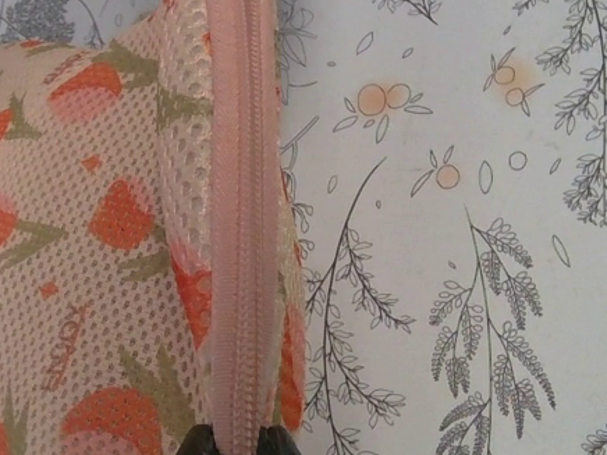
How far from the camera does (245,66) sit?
10.6cm

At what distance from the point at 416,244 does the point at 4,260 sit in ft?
0.45

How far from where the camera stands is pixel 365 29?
24.3cm

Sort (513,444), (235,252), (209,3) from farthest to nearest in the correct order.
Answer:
(513,444)
(209,3)
(235,252)

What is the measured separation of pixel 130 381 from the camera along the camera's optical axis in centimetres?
12.7

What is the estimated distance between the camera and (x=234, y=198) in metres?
0.10

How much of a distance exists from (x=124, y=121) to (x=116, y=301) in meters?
0.05

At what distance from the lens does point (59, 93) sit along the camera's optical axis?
7.17 inches

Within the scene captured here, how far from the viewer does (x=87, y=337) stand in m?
0.14

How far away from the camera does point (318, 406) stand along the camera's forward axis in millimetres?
218

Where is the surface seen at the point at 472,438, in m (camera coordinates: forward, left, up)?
(0.200, -0.053, -0.068)

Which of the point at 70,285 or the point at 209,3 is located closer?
the point at 209,3

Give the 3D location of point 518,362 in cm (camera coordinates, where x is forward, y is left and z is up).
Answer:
(20.0, -6.7, -4.3)

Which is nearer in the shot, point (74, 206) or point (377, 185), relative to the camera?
point (74, 206)

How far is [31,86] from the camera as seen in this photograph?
7.63 inches

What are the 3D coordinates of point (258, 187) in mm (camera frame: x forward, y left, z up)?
(98, 8, 6)

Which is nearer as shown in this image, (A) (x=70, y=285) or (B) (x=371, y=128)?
(A) (x=70, y=285)

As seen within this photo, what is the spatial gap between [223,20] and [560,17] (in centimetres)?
15.2

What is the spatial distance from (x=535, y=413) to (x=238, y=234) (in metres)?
0.14

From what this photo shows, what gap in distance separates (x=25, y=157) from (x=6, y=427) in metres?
0.08

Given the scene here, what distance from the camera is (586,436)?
0.622 ft

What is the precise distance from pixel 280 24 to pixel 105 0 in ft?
0.34

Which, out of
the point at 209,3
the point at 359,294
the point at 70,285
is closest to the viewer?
the point at 209,3
